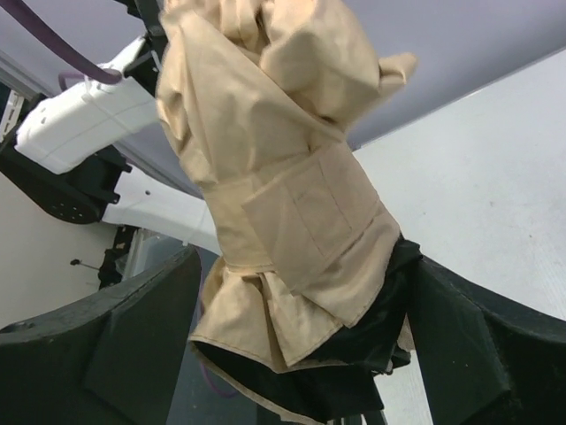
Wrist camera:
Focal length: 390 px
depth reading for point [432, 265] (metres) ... 0.119
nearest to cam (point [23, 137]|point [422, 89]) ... point [23, 137]
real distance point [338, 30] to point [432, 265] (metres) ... 0.075
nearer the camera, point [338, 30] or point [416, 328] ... point [338, 30]
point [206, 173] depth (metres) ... 0.107
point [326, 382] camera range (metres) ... 0.125
